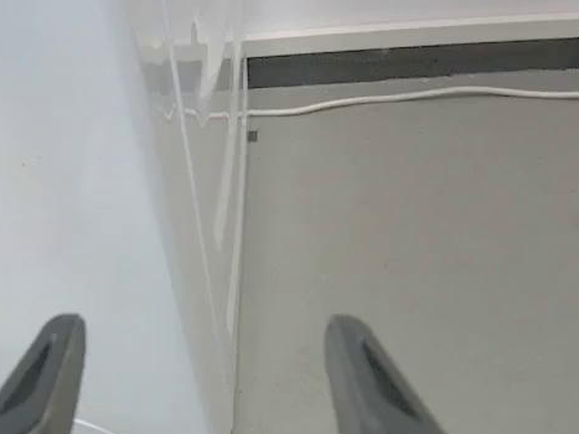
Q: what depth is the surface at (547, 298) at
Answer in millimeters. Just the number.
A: 577
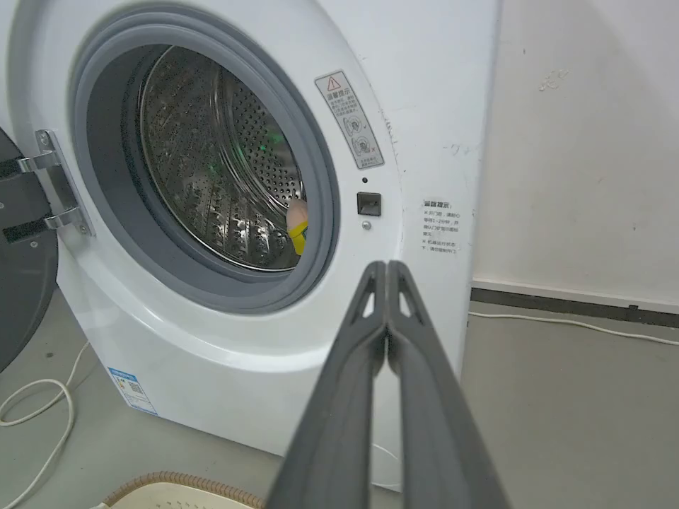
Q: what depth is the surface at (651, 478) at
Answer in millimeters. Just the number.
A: 486
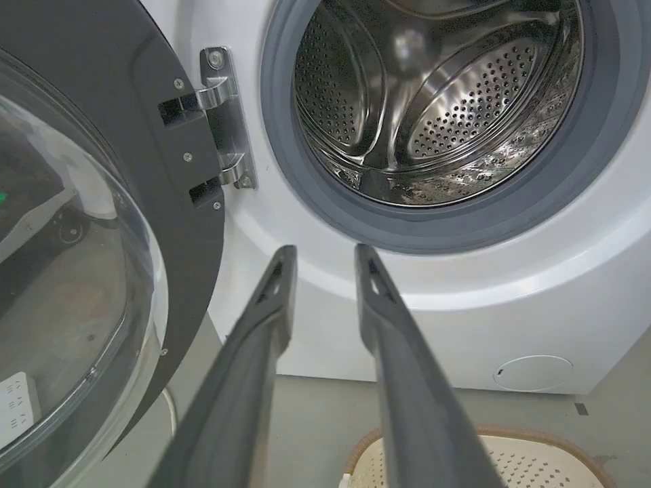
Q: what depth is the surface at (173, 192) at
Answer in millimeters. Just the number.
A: 280
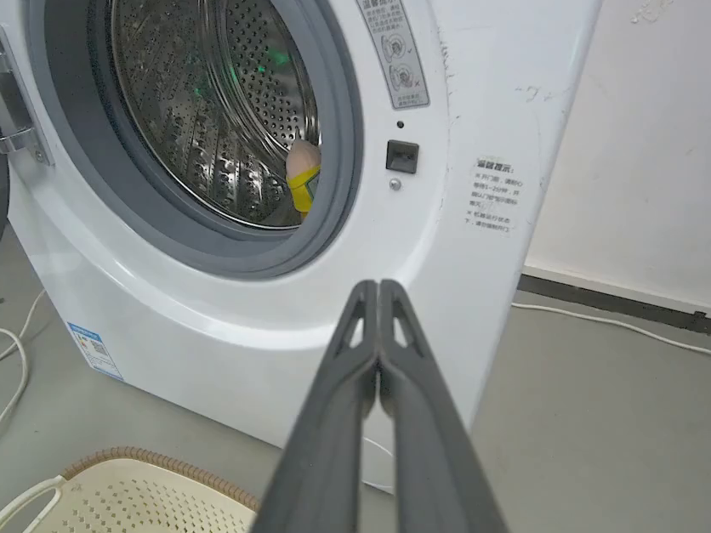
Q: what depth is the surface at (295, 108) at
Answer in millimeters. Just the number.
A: 709
